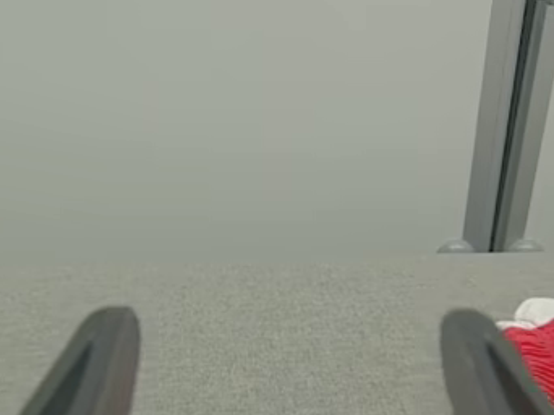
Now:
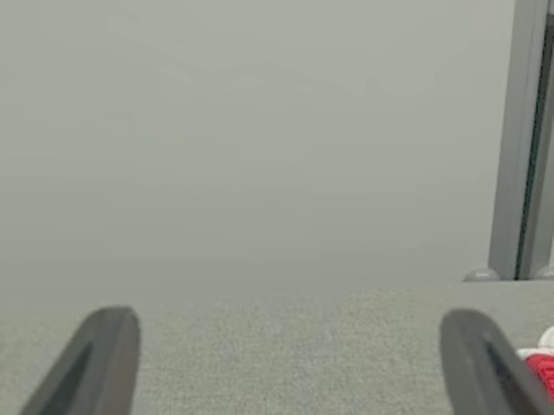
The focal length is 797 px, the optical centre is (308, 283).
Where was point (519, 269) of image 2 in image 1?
[494, 240]
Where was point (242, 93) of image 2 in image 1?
[213, 55]
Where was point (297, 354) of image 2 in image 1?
[264, 324]
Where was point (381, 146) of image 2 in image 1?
[356, 113]
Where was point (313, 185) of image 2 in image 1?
[286, 152]
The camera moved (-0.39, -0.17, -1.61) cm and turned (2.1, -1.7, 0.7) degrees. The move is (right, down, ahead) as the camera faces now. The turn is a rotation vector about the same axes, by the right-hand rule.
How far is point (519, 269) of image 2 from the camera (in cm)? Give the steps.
In image 1: (494, 240)
Lens distortion: small
Corrected for the turn = (494, 240) rotated by (-2.1, 1.7, -0.7) degrees = (518, 267)
Shift in y = 267 - 269 = -2 px, too small to triangulate
Estimated depth ≈ 83.2 cm
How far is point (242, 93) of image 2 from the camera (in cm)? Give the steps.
In image 1: (213, 55)
Lens distortion: small
Corrected for the turn = (213, 55) rotated by (-2.1, 1.7, -0.7) degrees = (235, 88)
Shift in x = 235 - 242 = -7 px, too small to triangulate
Estimated depth ≈ 72.6 cm
